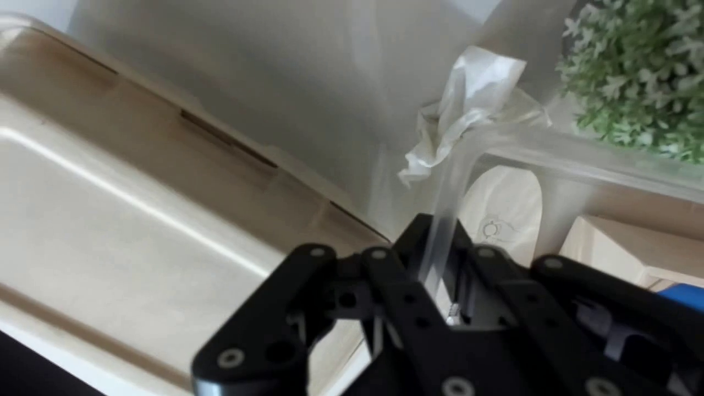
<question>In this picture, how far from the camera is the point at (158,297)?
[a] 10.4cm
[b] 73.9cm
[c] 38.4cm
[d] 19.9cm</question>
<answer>d</answer>
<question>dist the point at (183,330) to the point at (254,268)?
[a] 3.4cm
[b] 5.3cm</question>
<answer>b</answer>
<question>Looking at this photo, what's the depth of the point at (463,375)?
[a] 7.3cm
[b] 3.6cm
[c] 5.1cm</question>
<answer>a</answer>
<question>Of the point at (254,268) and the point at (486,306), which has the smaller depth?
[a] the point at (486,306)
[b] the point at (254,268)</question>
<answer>a</answer>
